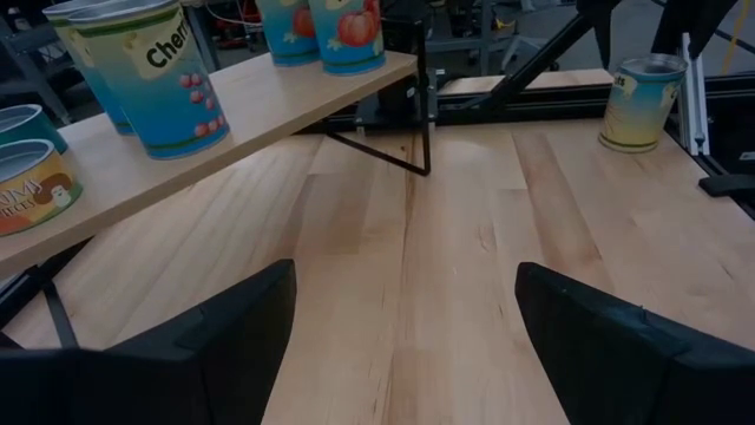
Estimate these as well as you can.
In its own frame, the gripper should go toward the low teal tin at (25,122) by 0.28 m to the left and 0.02 m up.
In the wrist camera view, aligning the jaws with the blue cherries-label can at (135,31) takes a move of 0.16 m to the left and 0.08 m up.
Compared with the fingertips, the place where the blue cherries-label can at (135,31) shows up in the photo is higher.
